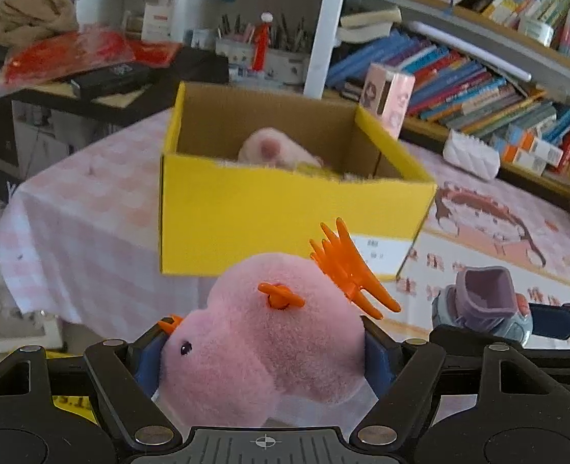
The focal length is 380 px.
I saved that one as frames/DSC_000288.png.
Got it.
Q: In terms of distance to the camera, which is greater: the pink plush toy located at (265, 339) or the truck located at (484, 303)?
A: The truck.
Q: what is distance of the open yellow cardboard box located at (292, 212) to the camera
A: 30.0 cm.
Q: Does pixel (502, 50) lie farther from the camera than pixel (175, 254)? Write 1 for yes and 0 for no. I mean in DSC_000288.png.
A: 1
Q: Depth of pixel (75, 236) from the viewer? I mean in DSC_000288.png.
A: 37.4 cm.
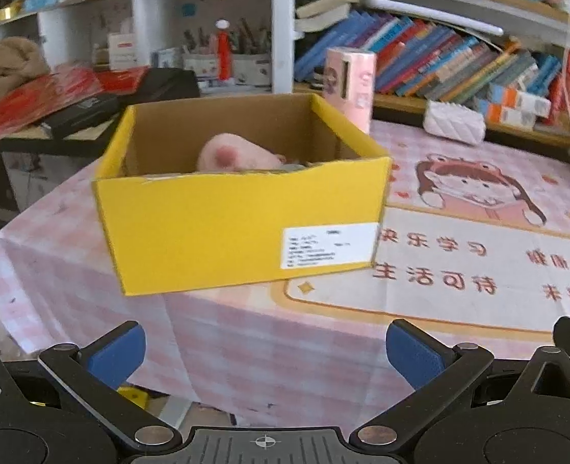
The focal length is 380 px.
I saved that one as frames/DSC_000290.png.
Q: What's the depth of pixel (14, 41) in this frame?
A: 85.8 cm.
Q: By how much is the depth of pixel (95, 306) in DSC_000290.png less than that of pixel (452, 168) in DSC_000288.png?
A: 33.1 cm.
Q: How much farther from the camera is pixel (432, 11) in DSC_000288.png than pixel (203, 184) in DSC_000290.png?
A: 44.9 cm.
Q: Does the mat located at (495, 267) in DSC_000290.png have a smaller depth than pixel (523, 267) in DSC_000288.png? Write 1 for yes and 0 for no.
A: 1
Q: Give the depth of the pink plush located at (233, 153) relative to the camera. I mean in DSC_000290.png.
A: 40.5 cm.
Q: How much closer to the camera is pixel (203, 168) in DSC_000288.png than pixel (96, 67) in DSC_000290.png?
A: 72.2 cm.
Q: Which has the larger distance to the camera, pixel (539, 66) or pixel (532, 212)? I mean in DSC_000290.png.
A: Pixel (539, 66).
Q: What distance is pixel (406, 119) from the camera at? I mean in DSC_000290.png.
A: 75.8 cm.
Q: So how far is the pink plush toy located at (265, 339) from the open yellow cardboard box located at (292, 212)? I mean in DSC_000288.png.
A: 19.3 cm.
